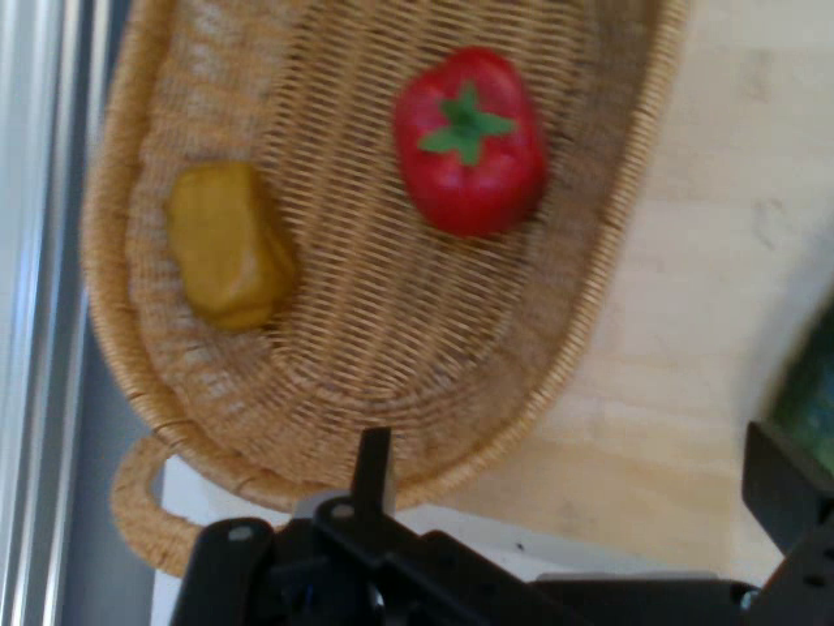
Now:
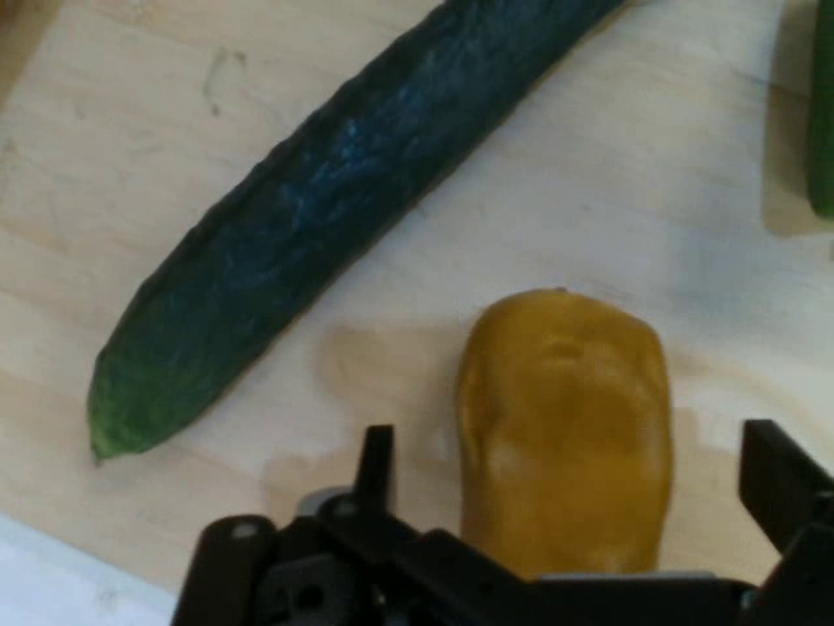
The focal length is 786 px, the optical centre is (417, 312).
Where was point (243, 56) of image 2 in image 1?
[779, 203]
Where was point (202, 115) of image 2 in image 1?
[759, 251]
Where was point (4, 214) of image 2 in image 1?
[624, 353]
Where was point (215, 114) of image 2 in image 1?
[769, 247]
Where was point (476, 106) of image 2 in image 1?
out of view
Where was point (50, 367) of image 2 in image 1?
[691, 453]
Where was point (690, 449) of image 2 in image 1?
out of view
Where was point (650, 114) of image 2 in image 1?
out of view
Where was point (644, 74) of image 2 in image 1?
out of view
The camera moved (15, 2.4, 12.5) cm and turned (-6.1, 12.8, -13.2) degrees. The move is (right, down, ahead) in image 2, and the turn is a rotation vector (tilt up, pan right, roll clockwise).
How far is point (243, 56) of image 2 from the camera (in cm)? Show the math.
Match in image 1: (779, 203)
Lens distortion: small
With the camera's turn undone = (779, 203) rotated by (6.1, -12.8, 13.2) degrees = (611, 190)
Shift in x = 611 - 243 = 368 px
Pixels from centre = 611 - 417 = 194 px
Depth = (focal length * move right - pixels from centre * move ahead) / shift = (786 * 15 - 194 * 12.5) / 368 = (11790 - 2425) / 368 = 9365 / 368 = 25.4 cm
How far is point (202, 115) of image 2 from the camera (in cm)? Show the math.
Match in image 1: (759, 251)
Lens distortion: small
With the camera's turn undone = (759, 251) rotated by (6.1, -12.8, 13.2) degrees = (583, 229)
Shift in x = 583 - 202 = 381 px
Pixels from centre = 583 - 417 = 166 px
Depth = (focal length * move right - pixels from centre * move ahead) / shift = (786 * 15 - 166 * 12.5) / 381 = (11790 - 2075) / 381 = 9715 / 381 = 25.5 cm
